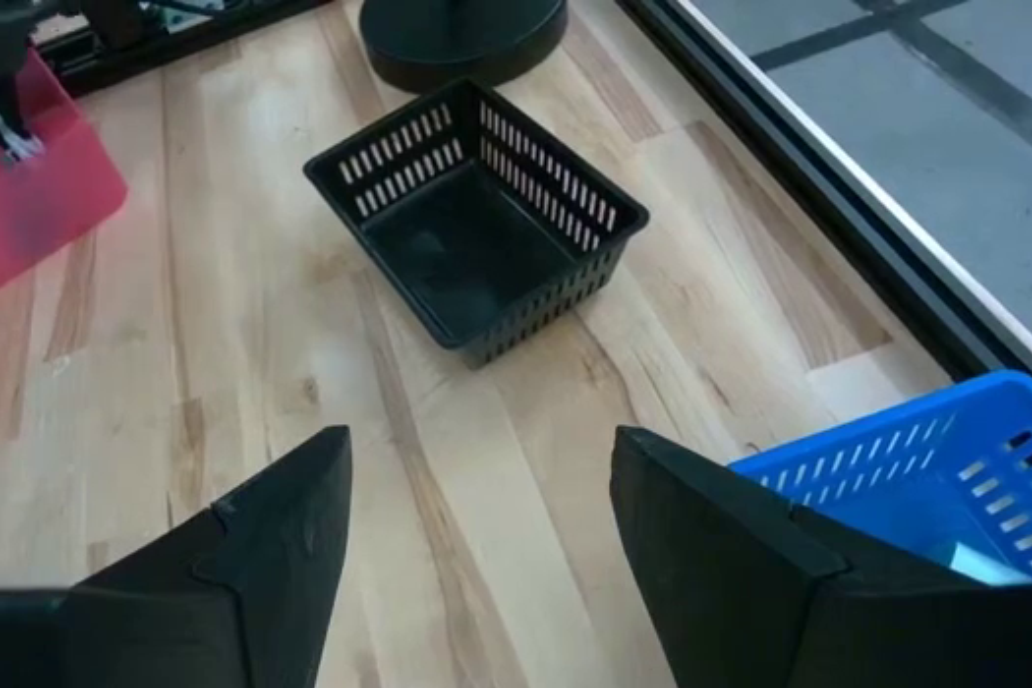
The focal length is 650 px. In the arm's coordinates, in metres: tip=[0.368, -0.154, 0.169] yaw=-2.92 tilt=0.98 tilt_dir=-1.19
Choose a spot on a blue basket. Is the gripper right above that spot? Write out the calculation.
Blue basket: at (928, 472)
Going straight down, the gripper lands at: (565, 643)
Offset right in the image ≈ 0.149 m
Offset up in the image ≈ 0.056 m
Image right, in the arm's axes = (cos(yaw), sin(yaw)) = (cos(-2.92), sin(-2.92)) = (-0.976, -0.220)
Image up, in the arm's axes = (-sin(yaw), cos(yaw)) = (0.220, -0.976)
Move = offset right × image right + offset up × image up = 0.149 × (-0.976, -0.220) + 0.056 × (0.220, -0.976) = (-0.133, -0.087) m
Goal = tip + move = (0.368, -0.154) + (-0.133, -0.087) = (0.235, -0.241) m
Distance to move = √((-0.133)² + (-0.087)²) = 0.159 m
Lined up (within 0.02 m)? 0.159 ≥ 0.02, so no
